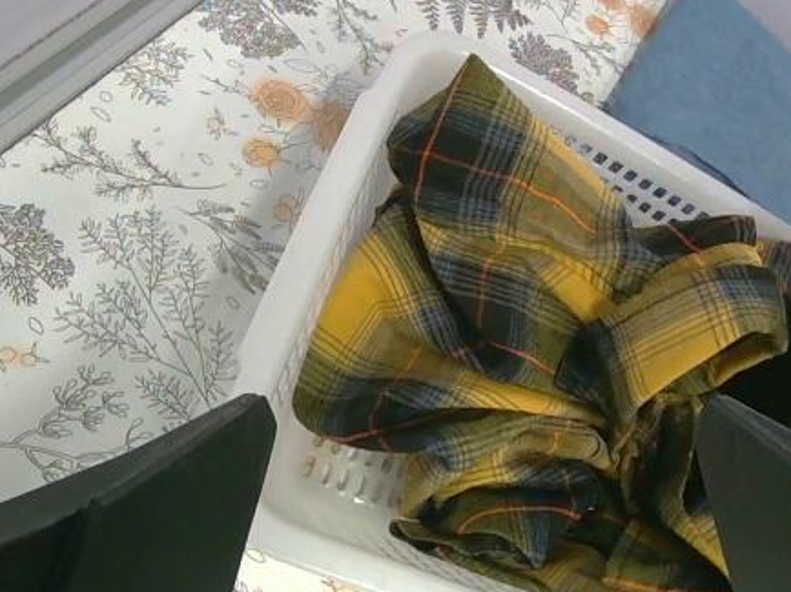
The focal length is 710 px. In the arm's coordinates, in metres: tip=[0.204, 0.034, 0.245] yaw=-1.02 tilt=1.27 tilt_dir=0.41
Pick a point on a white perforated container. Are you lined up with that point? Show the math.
White perforated container: at (305, 268)
Spot straight below the gripper: (299, 509)
Error right in the image ≈ -0.020 m
Error up in the image ≈ 0.088 m
Image right, in the arm's axes = (cos(yaw), sin(yaw)) = (cos(-1.02), sin(-1.02)) = (0.523, -0.852)
Image up, in the arm's axes = (-sin(yaw), cos(yaw)) = (0.852, 0.523)
Move = error right · image right + error up · image up = -0.020 · (0.523, -0.852) + 0.088 · (0.852, 0.523) = (0.065, 0.063) m
Target = tip + move = (0.204, 0.034) + (0.065, 0.063) = (0.269, 0.097) m
Length of the move = √(0.065² + 0.063²) = 0.091 m
Lined up (within 0.02 m)? 0.091 ≥ 0.02, so no
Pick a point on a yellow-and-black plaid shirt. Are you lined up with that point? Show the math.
Yellow-and-black plaid shirt: at (533, 350)
Spot straight below the gripper: (299, 509)
Error right in the image ≈ 0.086 m
Error up in the image ≈ 0.068 m
Image right, in the arm's axes = (cos(yaw), sin(yaw)) = (cos(-1.02), sin(-1.02)) = (0.523, -0.852)
Image up, in the arm's axes = (-sin(yaw), cos(yaw)) = (0.852, 0.523)
Move = error right · image right + error up · image up = 0.086 · (0.523, -0.852) + 0.068 · (0.852, 0.523) = (0.103, -0.038) m
Target = tip + move = (0.204, 0.034) + (0.103, -0.038) = (0.307, -0.004) m
Length of the move = √(0.103² + (-0.038)²) = 0.110 m
Lined up (within 0.02 m)? 0.110 ≥ 0.02, so no
